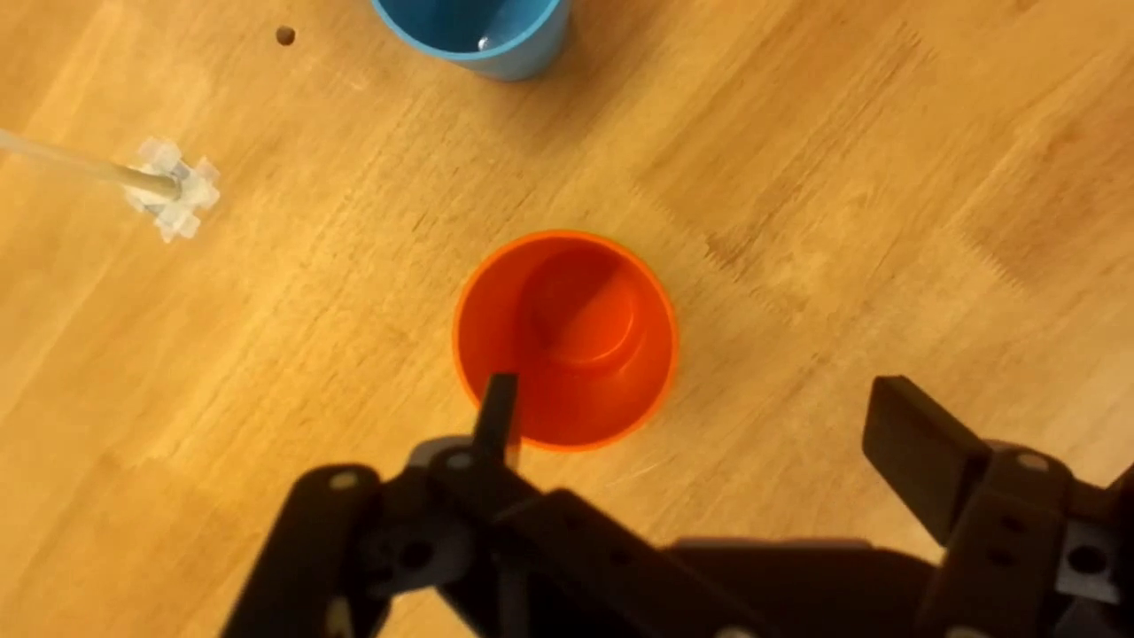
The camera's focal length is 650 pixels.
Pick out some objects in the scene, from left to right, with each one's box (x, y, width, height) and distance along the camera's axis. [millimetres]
- thin wooden stick: [0, 128, 180, 71], 330 mm
- orange cup: [454, 230, 224, 221], 313 mm

